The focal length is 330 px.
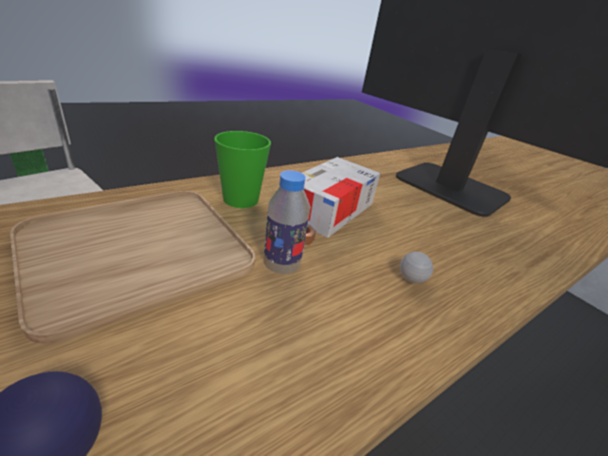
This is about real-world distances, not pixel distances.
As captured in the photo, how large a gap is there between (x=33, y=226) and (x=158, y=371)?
0.302 metres

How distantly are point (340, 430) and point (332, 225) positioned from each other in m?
0.293

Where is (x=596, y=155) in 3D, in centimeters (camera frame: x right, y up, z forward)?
(49.5, 12.3, 56.4)

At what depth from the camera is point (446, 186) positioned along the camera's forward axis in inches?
29.13

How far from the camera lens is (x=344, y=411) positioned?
0.967 feet

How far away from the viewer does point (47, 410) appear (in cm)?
20.3

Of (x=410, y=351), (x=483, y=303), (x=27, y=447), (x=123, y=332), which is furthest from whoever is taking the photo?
(x=483, y=303)

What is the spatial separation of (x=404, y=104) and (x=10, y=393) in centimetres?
81.2

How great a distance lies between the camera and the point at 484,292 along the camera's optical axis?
1.516 feet

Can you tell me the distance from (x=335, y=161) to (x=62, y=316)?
47.1cm

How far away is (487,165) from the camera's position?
3.077 feet

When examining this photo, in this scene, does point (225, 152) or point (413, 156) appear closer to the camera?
point (225, 152)

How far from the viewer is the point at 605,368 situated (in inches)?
62.65

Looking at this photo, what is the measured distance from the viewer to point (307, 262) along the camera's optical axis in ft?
1.524

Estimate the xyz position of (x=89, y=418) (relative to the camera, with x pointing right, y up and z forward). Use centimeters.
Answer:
(-14.1, -12.6, 21.9)

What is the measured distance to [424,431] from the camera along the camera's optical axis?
1.223 m

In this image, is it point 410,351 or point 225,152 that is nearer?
point 410,351

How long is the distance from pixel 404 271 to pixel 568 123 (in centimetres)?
42.6

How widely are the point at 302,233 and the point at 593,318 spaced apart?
2256 millimetres

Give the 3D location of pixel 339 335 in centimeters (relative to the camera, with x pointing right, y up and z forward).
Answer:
(3.9, -11.8, 36.5)

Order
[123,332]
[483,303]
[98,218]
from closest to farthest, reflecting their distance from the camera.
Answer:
1. [123,332]
2. [483,303]
3. [98,218]

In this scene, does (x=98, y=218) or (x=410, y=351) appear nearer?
(x=410, y=351)

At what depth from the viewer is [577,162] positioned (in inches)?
42.83
